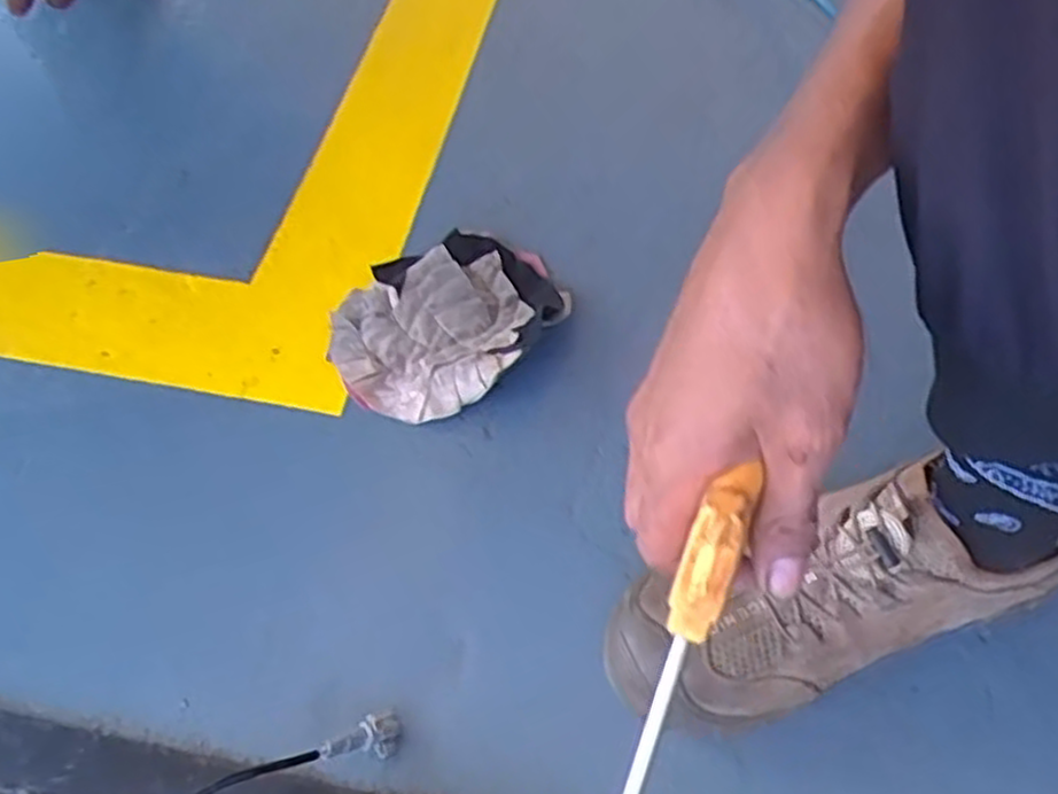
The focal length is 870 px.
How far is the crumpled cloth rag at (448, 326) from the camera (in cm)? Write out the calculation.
Endpoints: (368, 409), (530, 254)
Actual span ≈ 16.6 cm
Apparent span = sqrt((530 - 368)^2 + (409 - 254)^2) = 224 px
Depth = focal length * actual span / apparent span = 870 * 16.6 / 224 = 64.5 cm
